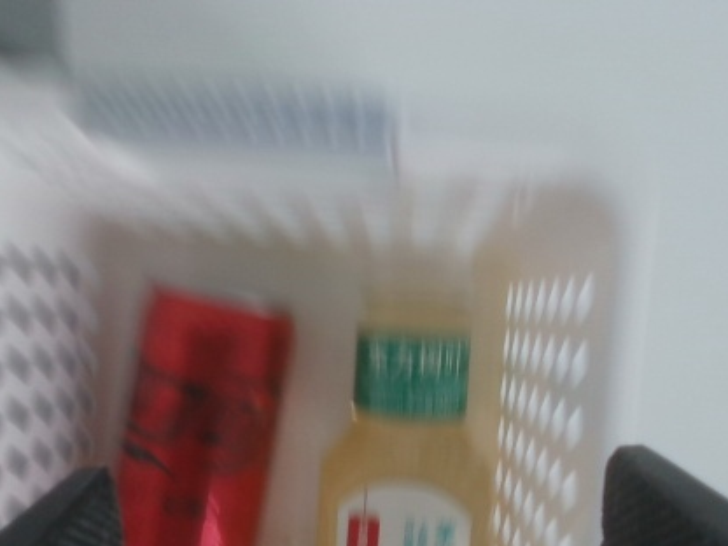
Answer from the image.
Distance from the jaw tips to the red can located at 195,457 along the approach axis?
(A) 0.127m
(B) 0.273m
A
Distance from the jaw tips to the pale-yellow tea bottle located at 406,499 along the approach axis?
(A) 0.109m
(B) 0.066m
A
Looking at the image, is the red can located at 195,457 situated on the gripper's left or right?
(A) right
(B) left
B
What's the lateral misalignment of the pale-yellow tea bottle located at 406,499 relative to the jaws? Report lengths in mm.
Right: 15mm
